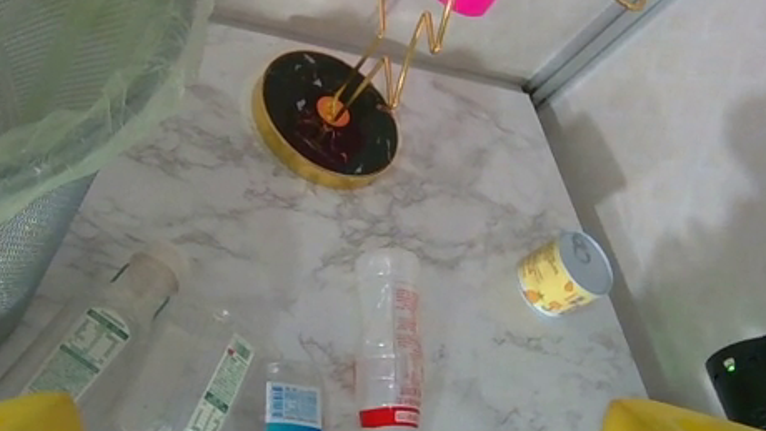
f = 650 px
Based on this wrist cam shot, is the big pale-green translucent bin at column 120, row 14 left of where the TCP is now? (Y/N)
Y

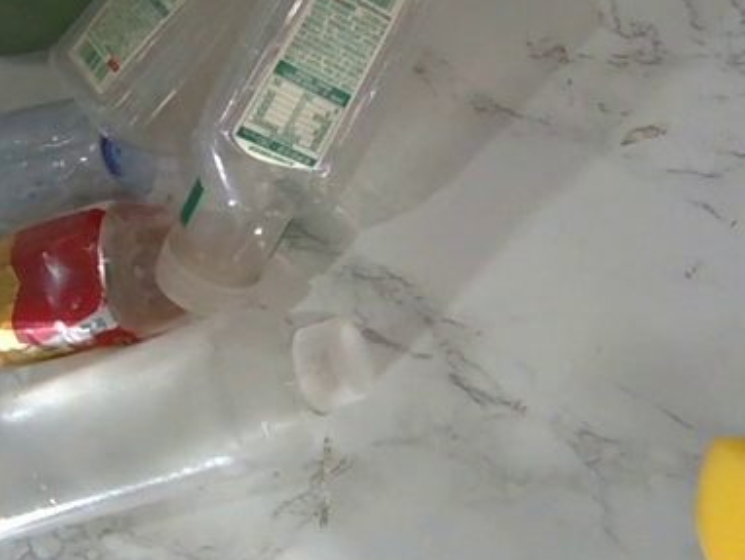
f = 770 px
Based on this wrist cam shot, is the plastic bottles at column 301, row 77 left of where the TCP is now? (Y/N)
Y

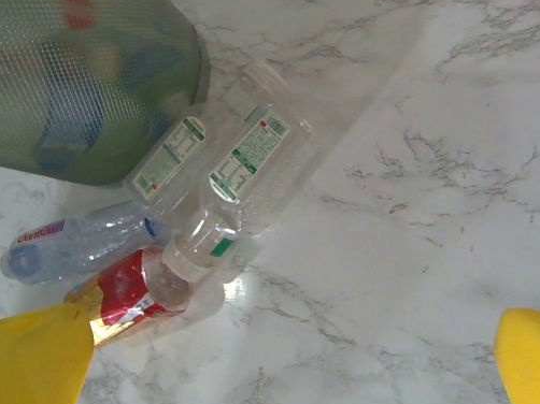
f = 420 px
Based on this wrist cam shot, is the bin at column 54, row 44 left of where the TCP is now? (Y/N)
Y

